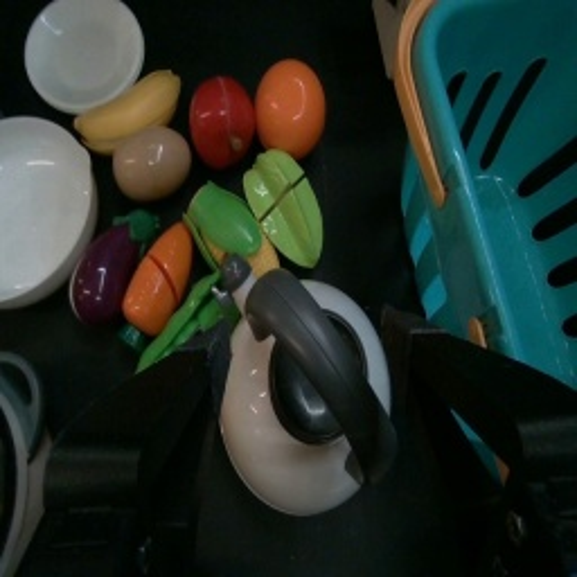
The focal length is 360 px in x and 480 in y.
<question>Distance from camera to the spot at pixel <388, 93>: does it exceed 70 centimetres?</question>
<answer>no</answer>
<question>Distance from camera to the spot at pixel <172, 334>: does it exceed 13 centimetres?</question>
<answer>yes</answer>
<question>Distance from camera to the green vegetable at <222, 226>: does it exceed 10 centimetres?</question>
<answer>yes</answer>
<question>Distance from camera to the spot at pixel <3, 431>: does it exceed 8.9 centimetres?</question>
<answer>yes</answer>
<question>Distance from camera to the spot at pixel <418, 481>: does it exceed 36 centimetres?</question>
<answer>no</answer>
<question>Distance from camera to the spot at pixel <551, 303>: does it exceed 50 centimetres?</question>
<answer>no</answer>
